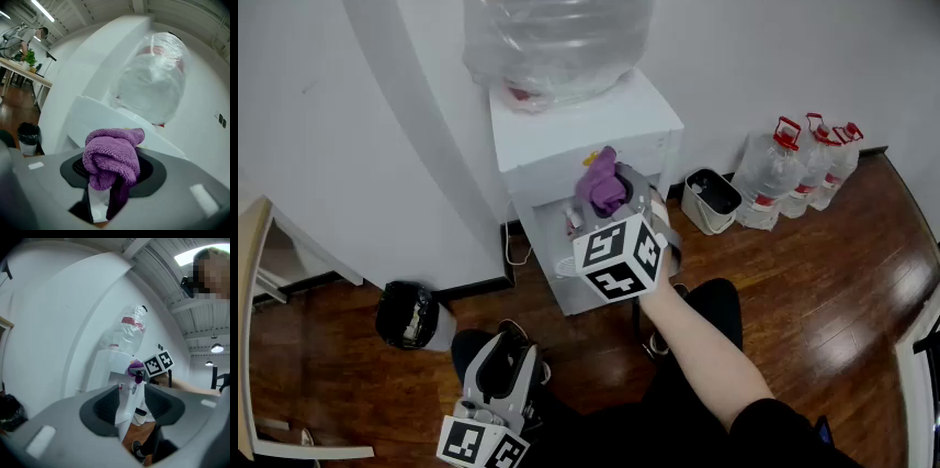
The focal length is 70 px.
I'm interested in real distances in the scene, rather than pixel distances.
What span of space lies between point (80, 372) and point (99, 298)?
71.6 centimetres

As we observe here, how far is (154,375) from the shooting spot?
19.0 centimetres

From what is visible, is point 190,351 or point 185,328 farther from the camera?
point 190,351

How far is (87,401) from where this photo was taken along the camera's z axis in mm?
64

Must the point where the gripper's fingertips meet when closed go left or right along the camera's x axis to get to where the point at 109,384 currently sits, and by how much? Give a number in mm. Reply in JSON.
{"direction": "left", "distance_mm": 61}

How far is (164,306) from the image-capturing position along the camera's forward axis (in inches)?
52.19

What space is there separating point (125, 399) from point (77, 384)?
0.51 m

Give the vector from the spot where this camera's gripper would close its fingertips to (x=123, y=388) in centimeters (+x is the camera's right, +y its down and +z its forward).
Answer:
(1.8, 16.1, 27.6)

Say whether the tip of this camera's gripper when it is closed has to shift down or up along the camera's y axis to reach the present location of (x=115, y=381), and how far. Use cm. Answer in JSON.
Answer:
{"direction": "down", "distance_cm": 10.5}

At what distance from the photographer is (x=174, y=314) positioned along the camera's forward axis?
161.2 cm

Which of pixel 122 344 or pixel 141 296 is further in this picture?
pixel 141 296

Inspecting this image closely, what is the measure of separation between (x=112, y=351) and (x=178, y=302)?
248.0 cm

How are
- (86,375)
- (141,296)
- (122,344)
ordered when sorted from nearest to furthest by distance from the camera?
(122,344) < (86,375) < (141,296)

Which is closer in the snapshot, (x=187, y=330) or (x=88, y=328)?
(x=88, y=328)

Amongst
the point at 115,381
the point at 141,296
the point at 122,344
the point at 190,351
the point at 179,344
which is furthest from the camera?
the point at 190,351

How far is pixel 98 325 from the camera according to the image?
28.91 inches

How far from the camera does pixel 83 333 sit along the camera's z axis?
66.9 cm

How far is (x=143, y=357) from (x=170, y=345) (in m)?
1.20

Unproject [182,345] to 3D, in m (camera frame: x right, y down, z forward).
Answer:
(2.906, -0.333, 2.069)

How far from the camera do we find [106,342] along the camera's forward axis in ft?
1.58

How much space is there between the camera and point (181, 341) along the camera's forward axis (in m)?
2.02

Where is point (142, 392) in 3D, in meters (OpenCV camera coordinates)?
(0.432, 0.672, 0.975)

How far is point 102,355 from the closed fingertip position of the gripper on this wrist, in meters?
0.33

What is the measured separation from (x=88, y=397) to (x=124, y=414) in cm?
48.4

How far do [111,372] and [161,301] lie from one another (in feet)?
6.98

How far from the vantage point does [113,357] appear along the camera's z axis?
0.32 m

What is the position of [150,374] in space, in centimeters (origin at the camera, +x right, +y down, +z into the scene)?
(11.7, 7.1, 20.1)
